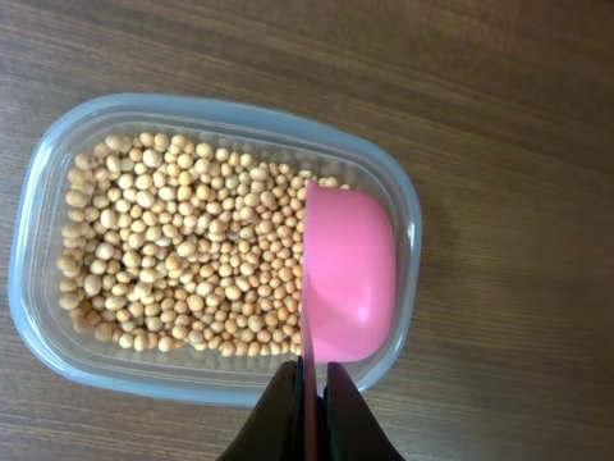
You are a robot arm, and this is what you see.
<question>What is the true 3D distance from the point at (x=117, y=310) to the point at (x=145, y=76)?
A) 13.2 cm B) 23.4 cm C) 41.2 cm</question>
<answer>A) 13.2 cm</answer>
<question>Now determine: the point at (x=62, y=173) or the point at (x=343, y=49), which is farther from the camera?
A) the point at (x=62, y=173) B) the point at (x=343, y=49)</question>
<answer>B) the point at (x=343, y=49)</answer>
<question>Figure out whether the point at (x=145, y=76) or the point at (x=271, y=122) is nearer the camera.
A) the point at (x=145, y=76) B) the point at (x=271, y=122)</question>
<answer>B) the point at (x=271, y=122)</answer>
